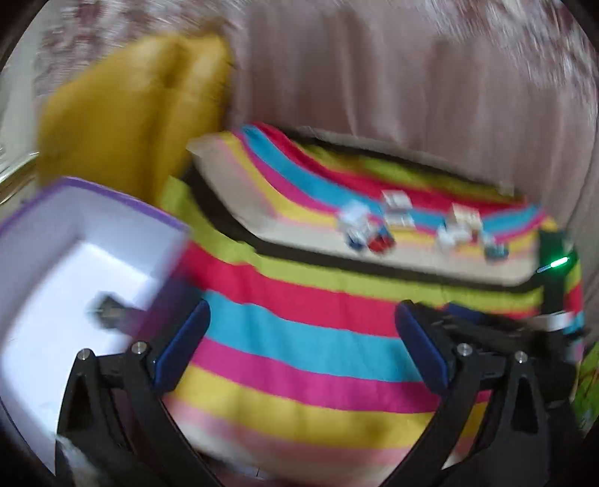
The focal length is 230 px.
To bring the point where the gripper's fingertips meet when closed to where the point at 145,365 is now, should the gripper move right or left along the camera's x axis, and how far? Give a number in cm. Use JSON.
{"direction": "left", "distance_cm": 5.7}

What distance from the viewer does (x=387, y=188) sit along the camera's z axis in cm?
56.8

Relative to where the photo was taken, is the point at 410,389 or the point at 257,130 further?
the point at 257,130

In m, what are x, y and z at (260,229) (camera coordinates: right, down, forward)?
(-0.078, -0.011, 0.422)

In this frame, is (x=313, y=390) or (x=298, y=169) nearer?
(x=313, y=390)

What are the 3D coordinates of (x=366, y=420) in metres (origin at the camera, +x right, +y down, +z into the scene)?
(0.066, 0.192, 0.176)

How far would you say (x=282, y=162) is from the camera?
51.4 centimetres

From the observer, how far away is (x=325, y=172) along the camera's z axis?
558 mm

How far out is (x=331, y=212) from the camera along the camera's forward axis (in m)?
0.517

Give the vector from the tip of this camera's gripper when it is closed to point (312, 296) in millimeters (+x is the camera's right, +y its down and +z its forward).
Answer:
(14, 51, 186)

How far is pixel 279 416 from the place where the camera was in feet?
0.580

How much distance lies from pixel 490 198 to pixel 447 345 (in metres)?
0.667

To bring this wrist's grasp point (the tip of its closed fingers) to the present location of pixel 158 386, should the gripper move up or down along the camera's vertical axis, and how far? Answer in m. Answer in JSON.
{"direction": "down", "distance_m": 0.018}

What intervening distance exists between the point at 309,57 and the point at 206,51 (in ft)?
0.734

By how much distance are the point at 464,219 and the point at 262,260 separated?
0.493 meters

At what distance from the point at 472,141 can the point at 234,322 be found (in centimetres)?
68.3

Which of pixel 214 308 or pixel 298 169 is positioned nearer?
pixel 214 308

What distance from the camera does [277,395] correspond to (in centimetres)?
19.6

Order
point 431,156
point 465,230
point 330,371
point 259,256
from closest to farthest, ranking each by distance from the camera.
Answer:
point 330,371 < point 259,256 < point 465,230 < point 431,156

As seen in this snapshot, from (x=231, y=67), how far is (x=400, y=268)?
19.63 inches

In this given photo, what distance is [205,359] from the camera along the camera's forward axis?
215 millimetres

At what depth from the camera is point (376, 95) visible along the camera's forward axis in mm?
445

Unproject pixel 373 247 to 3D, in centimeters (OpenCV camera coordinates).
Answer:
(13.0, 2.1, 41.0)

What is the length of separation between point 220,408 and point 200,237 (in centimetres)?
23.9

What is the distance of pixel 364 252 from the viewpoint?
0.413m

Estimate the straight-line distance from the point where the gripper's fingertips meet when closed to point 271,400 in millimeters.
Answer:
150

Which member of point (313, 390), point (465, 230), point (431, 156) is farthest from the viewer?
point (431, 156)
